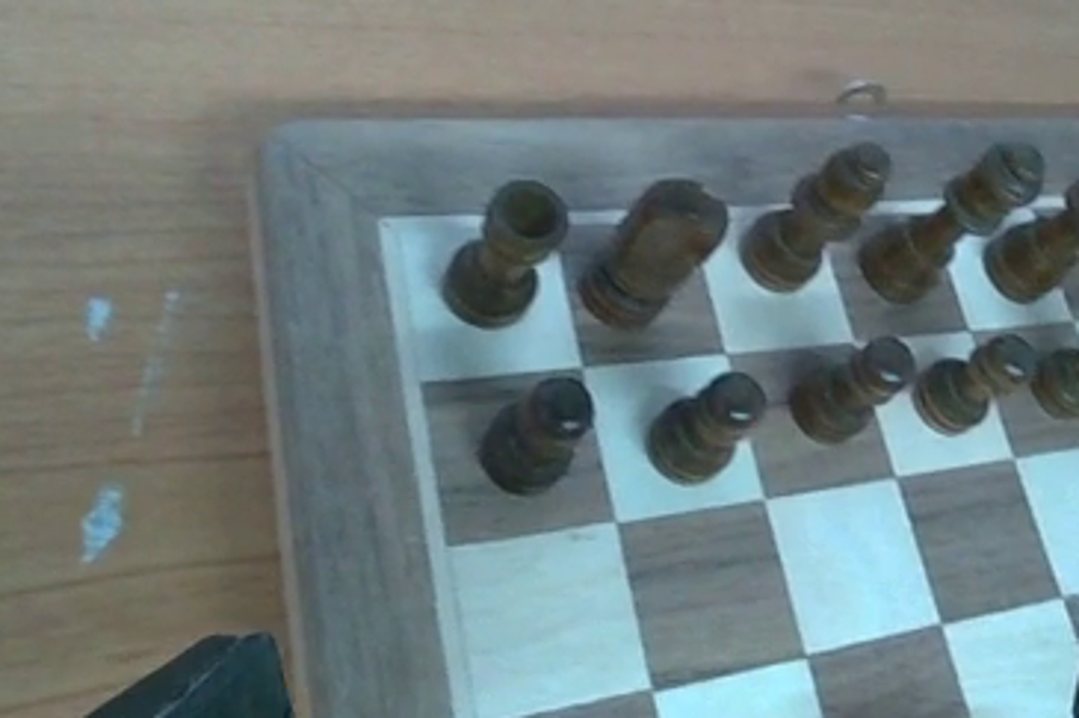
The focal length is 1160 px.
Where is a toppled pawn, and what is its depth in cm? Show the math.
Pixel: (530, 441)
Edge pixels: (511, 406), (569, 464)
Apparent size = sqrt((569 - 511)^2 + (464 - 406)^2) = 82 px
True size: about 1.4 cm
Depth = focal length * true size / apparent size = 1160 * 1.4 / 82 = 19.8 cm
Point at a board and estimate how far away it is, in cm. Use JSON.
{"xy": [589, 692], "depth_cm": 19.2}
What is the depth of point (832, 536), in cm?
22.2
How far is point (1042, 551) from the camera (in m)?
0.238
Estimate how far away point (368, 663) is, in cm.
18.1
